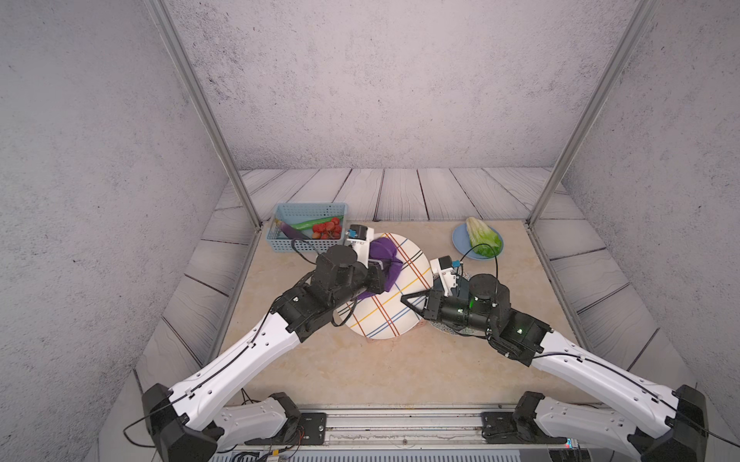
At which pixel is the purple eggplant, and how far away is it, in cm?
(291, 233), 117.2 cm
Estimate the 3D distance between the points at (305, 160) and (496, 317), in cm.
83.6
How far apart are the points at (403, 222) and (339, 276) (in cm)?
78.5
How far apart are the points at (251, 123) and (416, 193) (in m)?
0.64
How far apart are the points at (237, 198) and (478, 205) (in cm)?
96.9
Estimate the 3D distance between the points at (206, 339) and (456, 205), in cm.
102.8
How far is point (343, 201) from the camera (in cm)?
119.9
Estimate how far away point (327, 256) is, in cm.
50.0
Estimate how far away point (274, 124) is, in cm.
95.4
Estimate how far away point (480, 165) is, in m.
1.07
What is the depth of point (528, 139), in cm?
99.5
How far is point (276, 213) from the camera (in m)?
1.18
